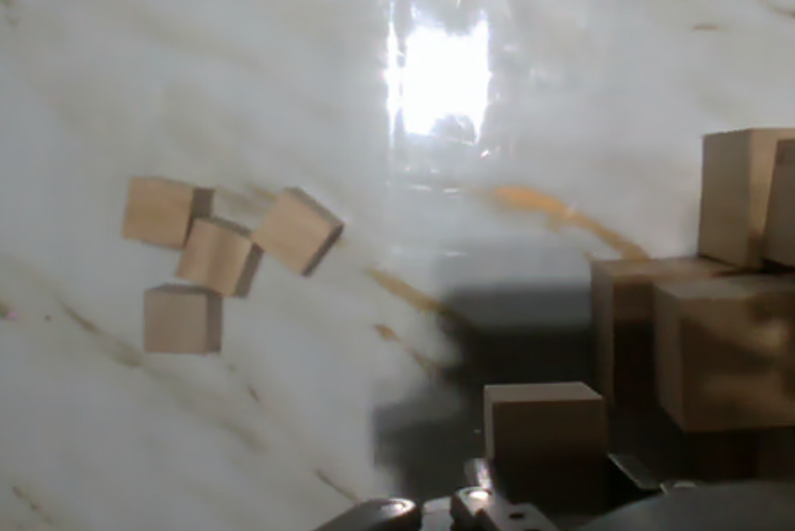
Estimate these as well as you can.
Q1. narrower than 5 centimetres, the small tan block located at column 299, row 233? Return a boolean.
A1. True

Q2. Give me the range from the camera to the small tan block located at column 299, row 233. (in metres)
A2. About 0.374 metres.

